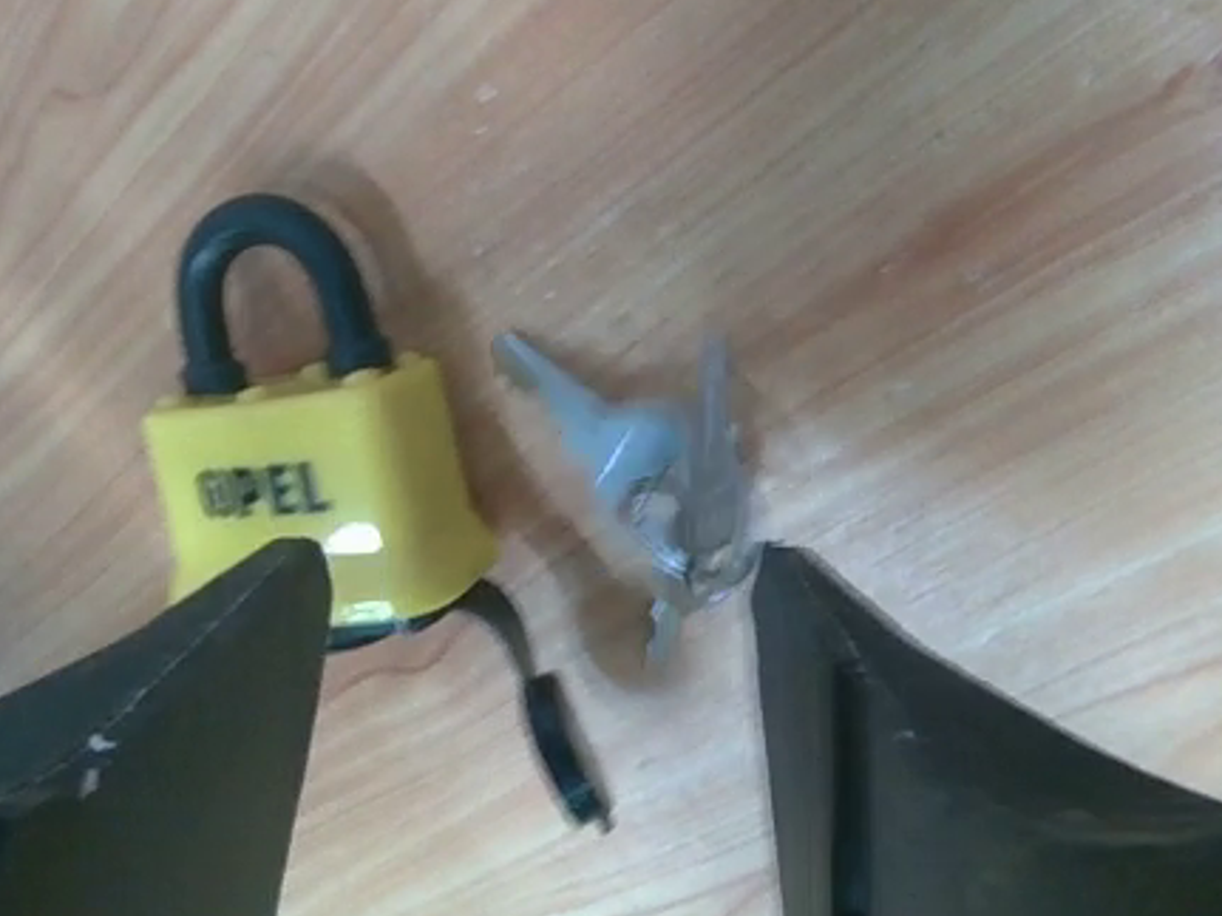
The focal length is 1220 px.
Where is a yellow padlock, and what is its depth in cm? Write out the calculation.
Location: (313, 458)
Edges: (218, 207), (356, 642)
Size in the image = √((356 - 218)² + (642 - 207)²) = 456 px
True size ≈ 6.7 cm
Distance = focal length · true size / size in the image = 1220 · 6.7 / 456 = 17.9 cm
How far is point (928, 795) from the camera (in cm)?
7.2
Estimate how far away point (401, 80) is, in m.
0.174
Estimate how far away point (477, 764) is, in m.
0.214
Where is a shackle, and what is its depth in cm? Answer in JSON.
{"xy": [262, 219], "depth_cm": 17.7}
